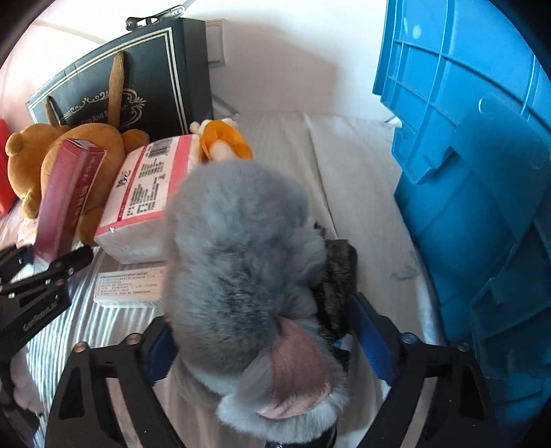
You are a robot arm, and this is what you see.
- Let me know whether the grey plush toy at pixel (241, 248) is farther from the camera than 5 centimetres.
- yes
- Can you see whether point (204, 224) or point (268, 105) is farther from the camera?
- point (268, 105)
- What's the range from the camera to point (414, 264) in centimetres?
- 15.1 centimetres
